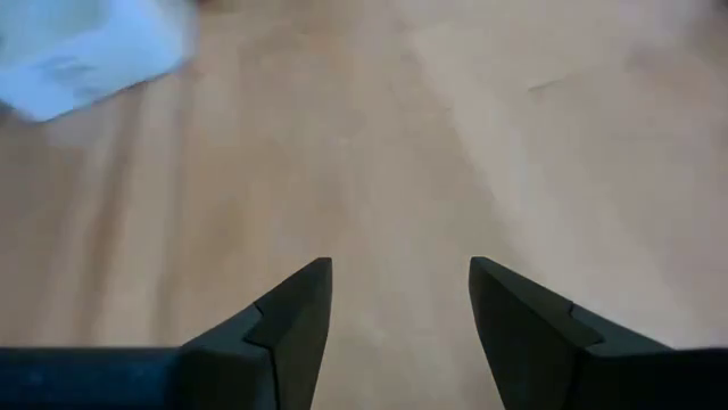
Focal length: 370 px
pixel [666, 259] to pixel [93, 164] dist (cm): 38.7
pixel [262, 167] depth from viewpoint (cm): 24.8
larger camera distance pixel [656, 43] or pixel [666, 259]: pixel [656, 43]
